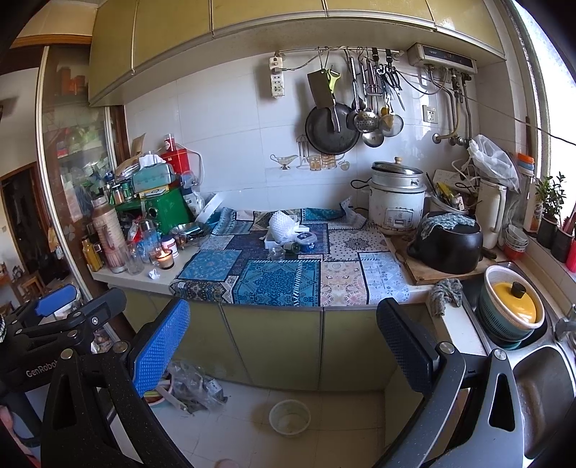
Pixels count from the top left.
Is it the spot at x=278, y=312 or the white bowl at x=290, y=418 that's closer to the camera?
Looks like the spot at x=278, y=312.
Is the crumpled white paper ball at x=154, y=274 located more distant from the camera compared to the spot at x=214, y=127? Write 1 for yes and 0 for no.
0
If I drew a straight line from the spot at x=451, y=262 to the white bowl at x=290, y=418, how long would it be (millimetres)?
Estimated: 906mm.
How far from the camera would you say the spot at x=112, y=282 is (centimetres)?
Its depth is about 72.8cm.
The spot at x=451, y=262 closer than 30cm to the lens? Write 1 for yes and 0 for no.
0
